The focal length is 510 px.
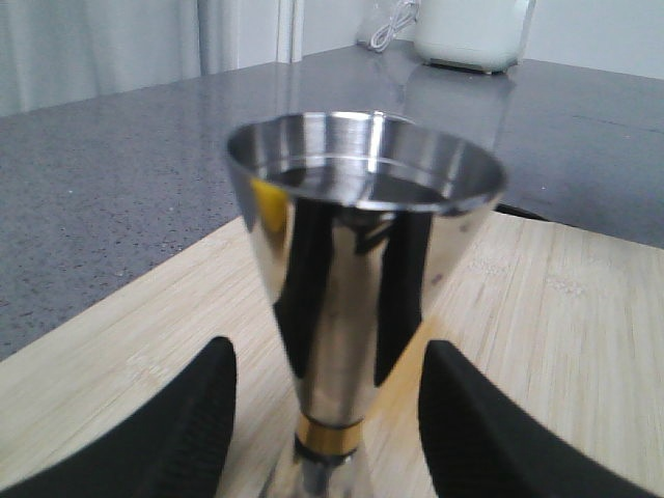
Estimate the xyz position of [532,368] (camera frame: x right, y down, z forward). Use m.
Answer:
(0.084, 0.059, 0.215)

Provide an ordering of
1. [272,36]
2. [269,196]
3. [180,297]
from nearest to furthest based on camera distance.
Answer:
1. [269,196]
2. [180,297]
3. [272,36]

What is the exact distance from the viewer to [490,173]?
0.093m

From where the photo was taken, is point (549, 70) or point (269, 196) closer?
point (269, 196)

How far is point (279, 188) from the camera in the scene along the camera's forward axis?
7.0cm

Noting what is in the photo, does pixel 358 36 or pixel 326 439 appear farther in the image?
pixel 358 36

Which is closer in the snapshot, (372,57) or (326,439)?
(326,439)

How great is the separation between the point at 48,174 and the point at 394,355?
1.219ft

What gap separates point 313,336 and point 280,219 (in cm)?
2.3

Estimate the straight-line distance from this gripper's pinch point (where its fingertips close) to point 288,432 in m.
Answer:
0.071

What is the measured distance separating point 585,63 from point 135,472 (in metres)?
1.324

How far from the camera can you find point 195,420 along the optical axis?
0.265ft

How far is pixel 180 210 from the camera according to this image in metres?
0.352

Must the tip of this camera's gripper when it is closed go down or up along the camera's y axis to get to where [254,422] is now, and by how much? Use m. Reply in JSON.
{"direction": "down", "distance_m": 0.034}

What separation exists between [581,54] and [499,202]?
93.8 cm

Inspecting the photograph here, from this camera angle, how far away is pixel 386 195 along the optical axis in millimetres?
103

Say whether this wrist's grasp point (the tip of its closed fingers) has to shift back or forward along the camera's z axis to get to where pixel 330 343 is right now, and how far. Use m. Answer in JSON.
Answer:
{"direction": "back", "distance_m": 0.031}

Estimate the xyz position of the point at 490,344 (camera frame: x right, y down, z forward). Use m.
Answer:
(0.069, 0.052, 0.226)

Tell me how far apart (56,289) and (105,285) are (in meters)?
0.022

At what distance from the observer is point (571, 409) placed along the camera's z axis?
197 millimetres

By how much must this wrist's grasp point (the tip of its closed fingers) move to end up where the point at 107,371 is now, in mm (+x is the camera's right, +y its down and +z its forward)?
(-83, 21, 75)

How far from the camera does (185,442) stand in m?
0.075

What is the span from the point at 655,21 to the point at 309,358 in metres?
1.296

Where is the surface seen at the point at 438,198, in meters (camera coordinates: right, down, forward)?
(0.021, -0.006, 0.102)

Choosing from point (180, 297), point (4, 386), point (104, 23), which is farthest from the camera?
point (104, 23)

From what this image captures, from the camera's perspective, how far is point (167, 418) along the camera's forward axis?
0.078 metres

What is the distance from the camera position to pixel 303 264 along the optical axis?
76 millimetres
